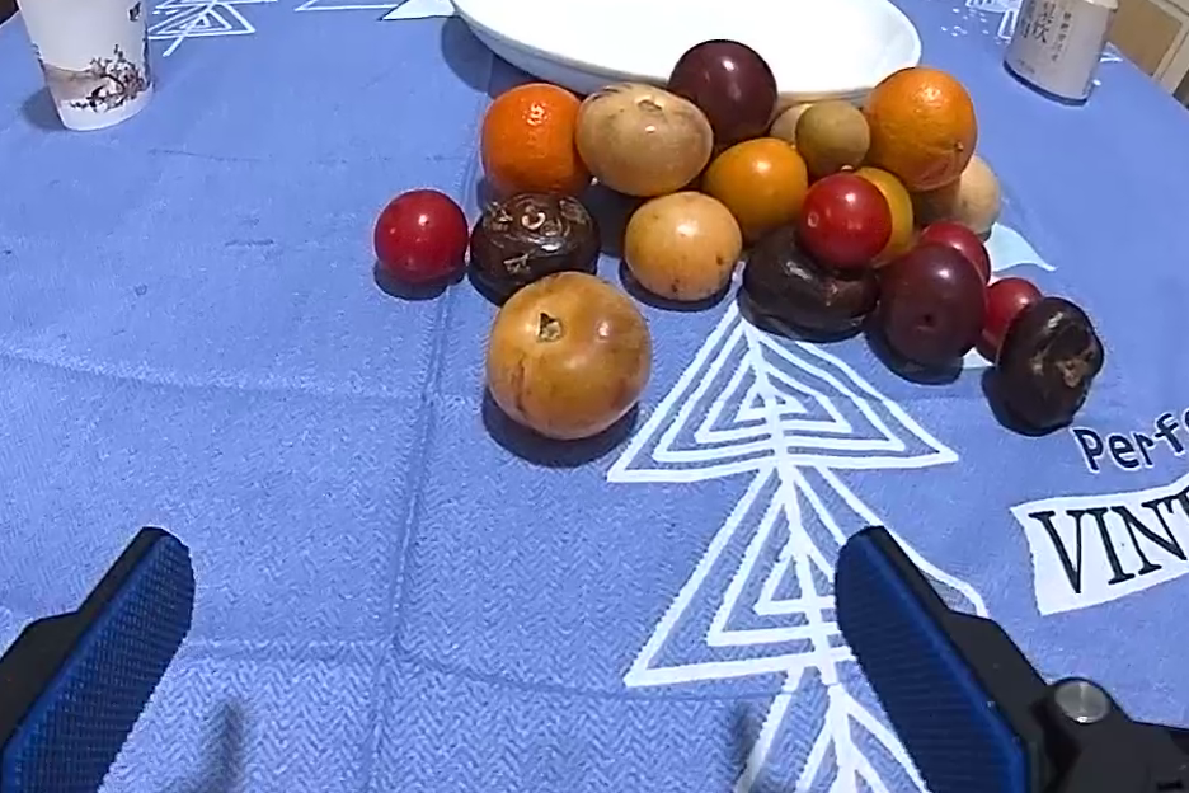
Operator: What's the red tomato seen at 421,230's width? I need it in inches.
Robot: roughly 1.2 inches
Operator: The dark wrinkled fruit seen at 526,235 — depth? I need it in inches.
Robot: The depth is 9.8 inches.
